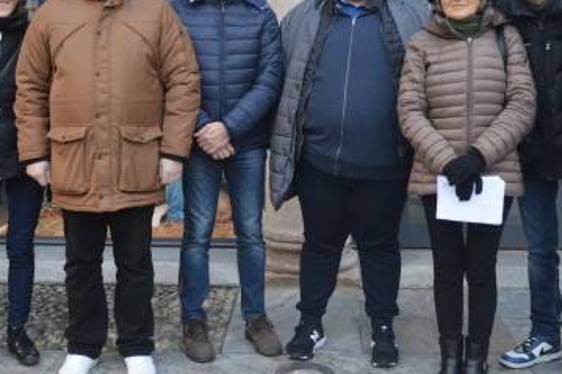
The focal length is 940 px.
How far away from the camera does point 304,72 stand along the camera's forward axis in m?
4.04

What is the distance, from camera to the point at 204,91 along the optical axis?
4162 mm

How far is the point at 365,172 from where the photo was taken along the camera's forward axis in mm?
4015

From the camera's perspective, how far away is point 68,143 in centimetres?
379

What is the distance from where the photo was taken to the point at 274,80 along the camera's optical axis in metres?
4.16

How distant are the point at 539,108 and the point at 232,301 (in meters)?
2.14

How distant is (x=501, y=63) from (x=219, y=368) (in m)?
1.81

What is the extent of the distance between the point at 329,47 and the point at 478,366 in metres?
1.47

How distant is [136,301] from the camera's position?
4.11 metres

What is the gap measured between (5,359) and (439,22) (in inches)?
96.7

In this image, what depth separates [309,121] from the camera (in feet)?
13.3

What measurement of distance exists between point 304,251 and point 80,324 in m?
1.05

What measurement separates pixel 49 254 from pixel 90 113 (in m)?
2.67

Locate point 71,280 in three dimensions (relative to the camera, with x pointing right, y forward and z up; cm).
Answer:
(-89, 405, -40)

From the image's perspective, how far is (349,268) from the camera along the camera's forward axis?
557 cm

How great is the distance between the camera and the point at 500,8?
12.6 ft

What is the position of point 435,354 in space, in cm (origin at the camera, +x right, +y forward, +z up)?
(72, 441, -77)

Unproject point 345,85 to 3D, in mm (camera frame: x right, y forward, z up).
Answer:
(272, 3978, 432)
